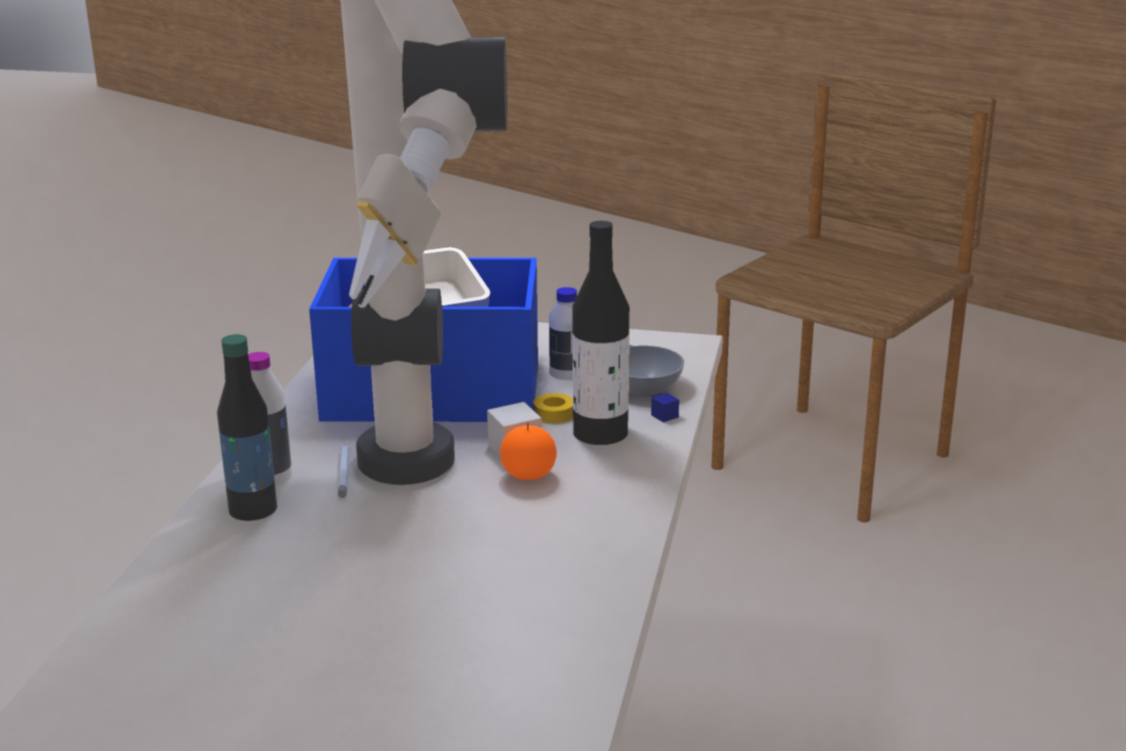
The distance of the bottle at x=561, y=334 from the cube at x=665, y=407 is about 0.21 m.
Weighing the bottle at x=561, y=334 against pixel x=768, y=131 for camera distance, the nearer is the bottle at x=561, y=334.
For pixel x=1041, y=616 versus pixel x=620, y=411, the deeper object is pixel x=1041, y=616.
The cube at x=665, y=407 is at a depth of 2.03 m.
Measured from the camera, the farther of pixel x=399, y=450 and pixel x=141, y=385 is pixel x=141, y=385.
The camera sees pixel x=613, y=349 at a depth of 1.92 m.
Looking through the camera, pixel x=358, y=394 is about 2.03 m away.
